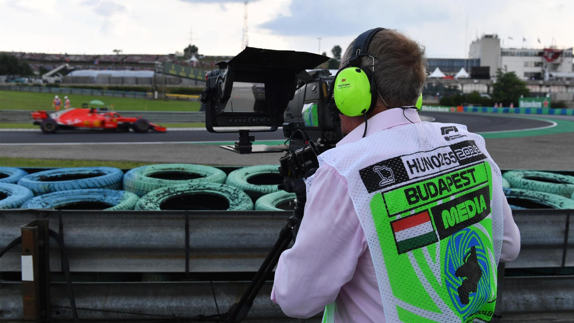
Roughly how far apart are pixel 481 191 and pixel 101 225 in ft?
7.27

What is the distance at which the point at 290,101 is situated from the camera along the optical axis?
248cm

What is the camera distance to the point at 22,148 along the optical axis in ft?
34.5

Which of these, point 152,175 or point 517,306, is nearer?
point 517,306

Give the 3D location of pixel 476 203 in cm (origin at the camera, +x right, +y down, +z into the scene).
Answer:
(57, 13, 138)

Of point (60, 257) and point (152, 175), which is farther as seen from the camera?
point (152, 175)

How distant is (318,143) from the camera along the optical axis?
6.89 ft

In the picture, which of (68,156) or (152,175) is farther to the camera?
(68,156)

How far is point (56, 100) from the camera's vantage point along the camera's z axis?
92.9ft

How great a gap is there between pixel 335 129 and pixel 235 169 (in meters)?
3.10

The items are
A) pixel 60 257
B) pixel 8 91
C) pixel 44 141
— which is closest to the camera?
pixel 60 257

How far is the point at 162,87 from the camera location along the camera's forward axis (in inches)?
2296

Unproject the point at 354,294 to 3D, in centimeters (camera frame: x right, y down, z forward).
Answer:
(20, 39, 133)

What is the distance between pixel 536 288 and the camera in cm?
305

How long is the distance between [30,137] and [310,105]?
13.9 meters

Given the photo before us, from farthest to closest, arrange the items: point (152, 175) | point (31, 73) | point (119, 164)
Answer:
point (31, 73) > point (119, 164) > point (152, 175)

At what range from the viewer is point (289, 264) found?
1.26 meters

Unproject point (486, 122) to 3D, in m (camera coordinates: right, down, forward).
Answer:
(10.96, -2.16, 24.92)

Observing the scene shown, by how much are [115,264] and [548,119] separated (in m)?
31.1

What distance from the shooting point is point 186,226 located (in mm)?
2764

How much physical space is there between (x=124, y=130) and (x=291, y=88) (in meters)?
15.3

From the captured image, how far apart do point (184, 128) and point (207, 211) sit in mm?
15797

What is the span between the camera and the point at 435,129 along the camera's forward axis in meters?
1.42
